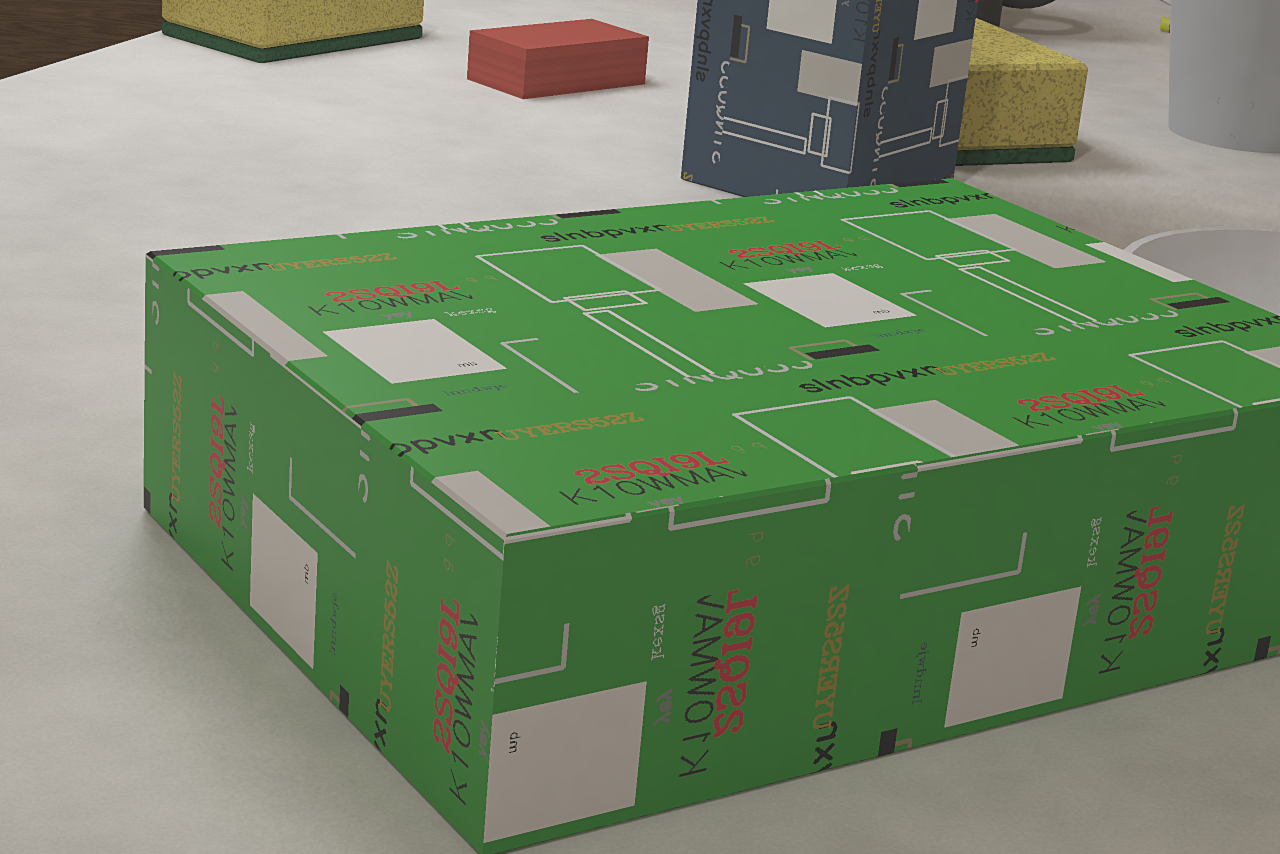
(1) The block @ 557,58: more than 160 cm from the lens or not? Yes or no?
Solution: no
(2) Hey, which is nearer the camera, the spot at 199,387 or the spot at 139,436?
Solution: the spot at 199,387
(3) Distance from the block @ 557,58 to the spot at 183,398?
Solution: approx. 47.2 cm
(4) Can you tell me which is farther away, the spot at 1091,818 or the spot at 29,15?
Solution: the spot at 29,15
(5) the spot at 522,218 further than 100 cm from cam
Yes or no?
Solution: no
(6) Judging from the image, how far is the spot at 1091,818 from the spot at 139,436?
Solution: approx. 26.2 cm
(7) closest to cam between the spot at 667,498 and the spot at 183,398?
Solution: the spot at 667,498
